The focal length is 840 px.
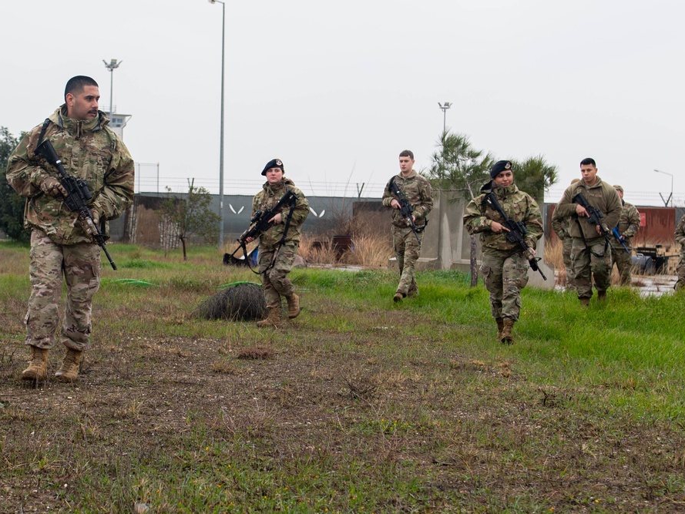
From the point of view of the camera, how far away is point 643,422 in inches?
195

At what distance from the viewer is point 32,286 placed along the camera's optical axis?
5.57 meters

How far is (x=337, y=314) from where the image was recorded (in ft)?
33.2

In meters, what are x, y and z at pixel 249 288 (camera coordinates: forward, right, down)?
(9.87, -1.09, 0.37)

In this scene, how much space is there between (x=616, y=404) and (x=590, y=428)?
2.43 feet

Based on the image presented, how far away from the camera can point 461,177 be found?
14.4 meters

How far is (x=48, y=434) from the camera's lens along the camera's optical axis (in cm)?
415

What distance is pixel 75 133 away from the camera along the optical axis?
582 cm

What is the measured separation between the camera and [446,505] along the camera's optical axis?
11.4 ft

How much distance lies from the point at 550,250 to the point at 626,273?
713 centimetres

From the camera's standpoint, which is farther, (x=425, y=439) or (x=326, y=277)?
(x=326, y=277)

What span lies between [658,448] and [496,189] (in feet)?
14.6

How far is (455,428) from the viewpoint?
4.63 m

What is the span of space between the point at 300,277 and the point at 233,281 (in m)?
1.65

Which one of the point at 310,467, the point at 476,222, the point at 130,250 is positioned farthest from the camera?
the point at 130,250

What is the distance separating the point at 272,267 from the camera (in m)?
9.28

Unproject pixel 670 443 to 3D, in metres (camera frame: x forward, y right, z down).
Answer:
(4.54, 1.77, 1.00)

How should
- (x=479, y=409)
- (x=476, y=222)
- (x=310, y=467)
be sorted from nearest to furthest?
1. (x=310, y=467)
2. (x=479, y=409)
3. (x=476, y=222)

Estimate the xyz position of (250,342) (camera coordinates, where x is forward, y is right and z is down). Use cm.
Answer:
(764, -84, 77)

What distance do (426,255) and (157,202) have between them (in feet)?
49.1

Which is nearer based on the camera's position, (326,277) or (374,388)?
(374,388)

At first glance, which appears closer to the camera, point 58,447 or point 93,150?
point 58,447

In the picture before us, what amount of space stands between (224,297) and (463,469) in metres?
6.00
